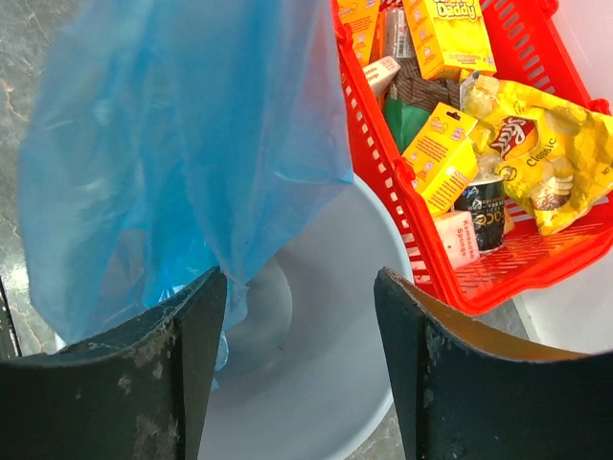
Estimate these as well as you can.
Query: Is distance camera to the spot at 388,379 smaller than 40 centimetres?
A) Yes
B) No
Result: A)
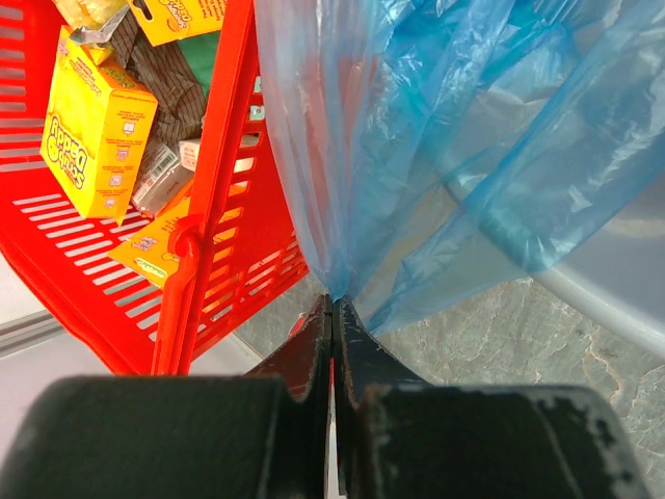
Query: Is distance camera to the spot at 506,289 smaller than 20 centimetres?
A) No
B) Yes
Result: A)
